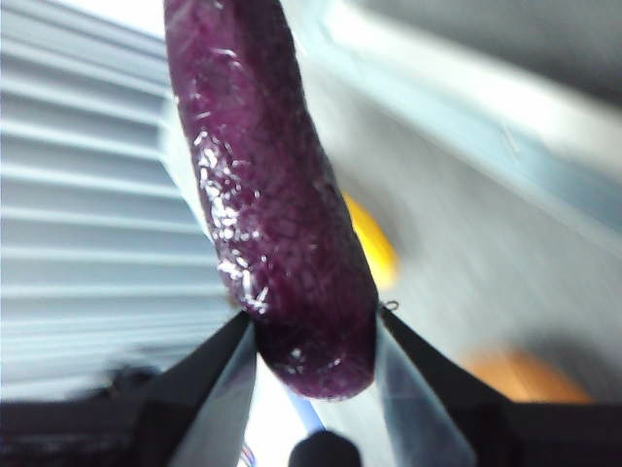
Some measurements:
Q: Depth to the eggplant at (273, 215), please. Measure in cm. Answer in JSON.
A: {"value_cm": 10.6}
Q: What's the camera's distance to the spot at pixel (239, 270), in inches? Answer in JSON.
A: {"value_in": 4.4}
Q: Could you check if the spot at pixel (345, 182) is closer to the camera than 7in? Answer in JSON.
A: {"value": false}
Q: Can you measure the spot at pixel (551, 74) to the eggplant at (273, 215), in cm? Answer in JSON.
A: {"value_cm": 20.4}
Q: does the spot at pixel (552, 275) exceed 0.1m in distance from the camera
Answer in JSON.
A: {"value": true}
